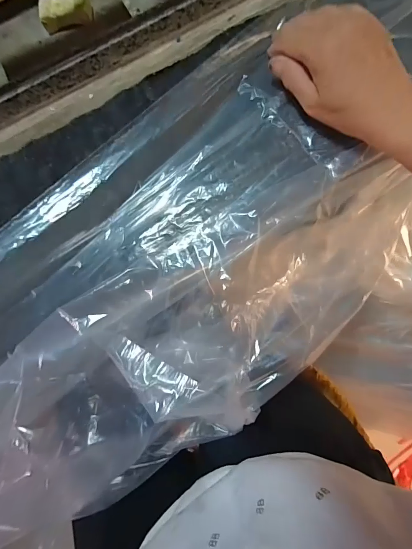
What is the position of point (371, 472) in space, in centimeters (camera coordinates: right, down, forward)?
(20.9, 25.1, 37.3)

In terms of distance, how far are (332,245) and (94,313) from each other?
431mm

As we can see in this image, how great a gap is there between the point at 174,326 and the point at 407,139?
1.027 feet

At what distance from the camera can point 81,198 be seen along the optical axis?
28.3cm

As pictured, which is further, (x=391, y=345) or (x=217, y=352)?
(x=391, y=345)

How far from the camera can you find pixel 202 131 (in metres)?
0.311

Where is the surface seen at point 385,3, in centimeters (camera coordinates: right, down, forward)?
(18.9, -28.4, 30.4)

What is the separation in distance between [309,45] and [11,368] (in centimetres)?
40.9

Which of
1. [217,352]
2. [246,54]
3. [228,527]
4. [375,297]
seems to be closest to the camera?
[228,527]

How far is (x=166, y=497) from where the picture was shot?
0.403 meters

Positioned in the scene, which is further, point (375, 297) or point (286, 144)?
point (375, 297)

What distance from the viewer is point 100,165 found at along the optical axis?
0.933 feet

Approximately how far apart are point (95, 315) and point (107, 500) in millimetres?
247

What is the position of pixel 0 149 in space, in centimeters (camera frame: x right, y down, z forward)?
(-22.4, -13.7, 34.3)

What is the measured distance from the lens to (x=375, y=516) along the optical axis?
207 millimetres

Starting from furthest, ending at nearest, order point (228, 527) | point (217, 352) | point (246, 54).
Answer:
point (217, 352), point (246, 54), point (228, 527)

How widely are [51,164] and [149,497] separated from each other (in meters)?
0.426

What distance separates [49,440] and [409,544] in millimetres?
408

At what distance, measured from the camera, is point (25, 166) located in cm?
33.4

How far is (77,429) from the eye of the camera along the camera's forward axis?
433 millimetres

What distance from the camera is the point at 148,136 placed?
289mm

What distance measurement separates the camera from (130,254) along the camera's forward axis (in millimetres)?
302
